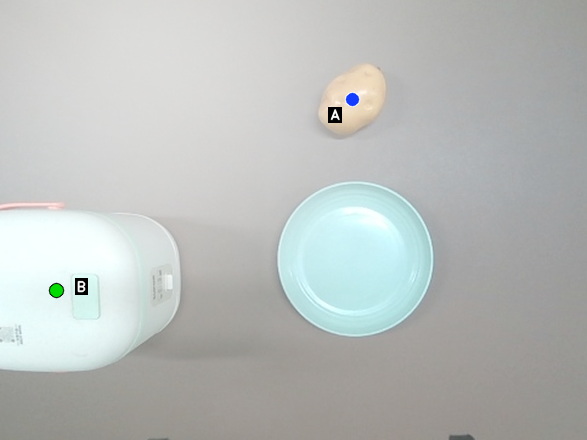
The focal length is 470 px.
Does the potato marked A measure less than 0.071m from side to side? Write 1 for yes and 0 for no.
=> 0
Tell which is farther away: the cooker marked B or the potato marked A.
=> potato
